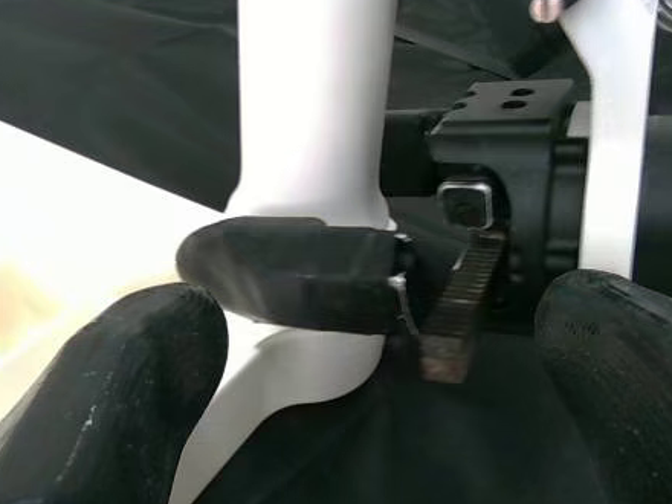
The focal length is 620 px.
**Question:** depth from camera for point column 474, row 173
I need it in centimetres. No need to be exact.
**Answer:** About 13 centimetres.

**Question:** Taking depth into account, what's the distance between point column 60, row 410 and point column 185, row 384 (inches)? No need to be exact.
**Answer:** About 1 inch.

